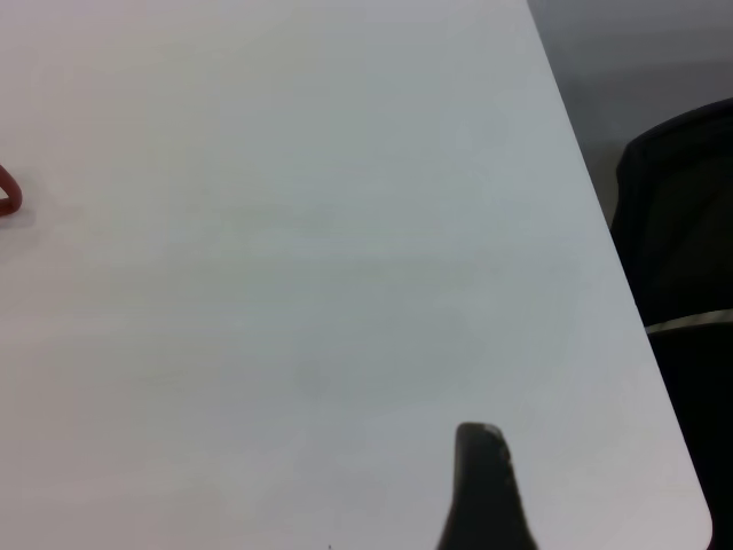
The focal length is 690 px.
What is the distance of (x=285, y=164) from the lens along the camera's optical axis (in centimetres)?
60.4

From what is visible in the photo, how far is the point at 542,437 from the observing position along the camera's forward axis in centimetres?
49.2

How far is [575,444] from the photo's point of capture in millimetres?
491

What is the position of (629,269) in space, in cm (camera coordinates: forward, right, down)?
(72.1, 27.7, -1.2)

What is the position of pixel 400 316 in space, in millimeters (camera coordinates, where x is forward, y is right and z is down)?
(534, 31, 27)

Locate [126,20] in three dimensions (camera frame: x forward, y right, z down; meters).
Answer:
(0.684, -0.227, -0.254)

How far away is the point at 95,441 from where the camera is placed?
1.536 feet

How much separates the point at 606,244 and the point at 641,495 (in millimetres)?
206

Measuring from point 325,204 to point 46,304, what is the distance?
228 millimetres

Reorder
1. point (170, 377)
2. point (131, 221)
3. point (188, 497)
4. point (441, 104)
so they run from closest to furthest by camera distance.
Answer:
point (188, 497) → point (170, 377) → point (131, 221) → point (441, 104)

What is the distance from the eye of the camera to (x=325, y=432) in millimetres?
482

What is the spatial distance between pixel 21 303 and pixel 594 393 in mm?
426

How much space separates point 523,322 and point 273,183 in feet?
0.777

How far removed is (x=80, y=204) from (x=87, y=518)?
251 mm

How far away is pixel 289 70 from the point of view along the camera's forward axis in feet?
2.178

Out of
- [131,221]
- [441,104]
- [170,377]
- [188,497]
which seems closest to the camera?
[188,497]

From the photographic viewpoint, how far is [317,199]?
0.586 metres

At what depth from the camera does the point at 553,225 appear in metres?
0.590

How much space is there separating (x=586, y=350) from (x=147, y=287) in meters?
0.337

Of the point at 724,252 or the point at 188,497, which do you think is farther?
the point at 724,252

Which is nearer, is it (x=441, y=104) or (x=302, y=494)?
(x=302, y=494)

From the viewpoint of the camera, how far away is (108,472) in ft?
1.504

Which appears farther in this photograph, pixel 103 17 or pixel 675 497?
pixel 103 17
